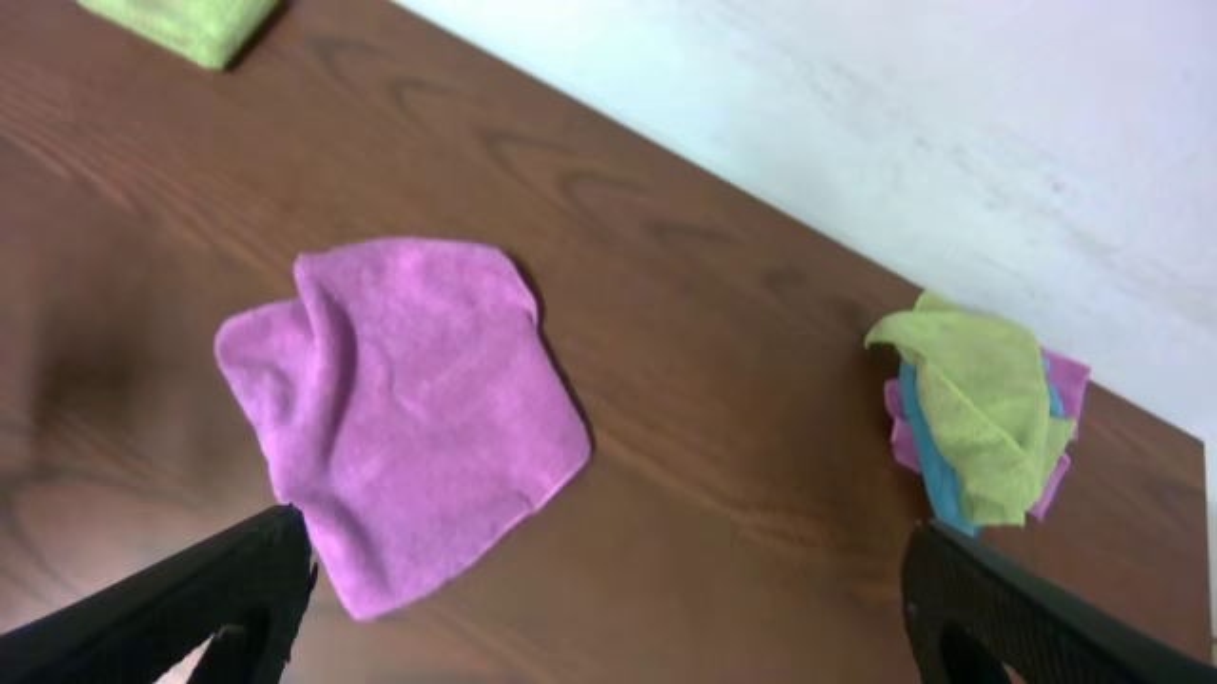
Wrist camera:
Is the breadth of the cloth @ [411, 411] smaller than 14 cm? no
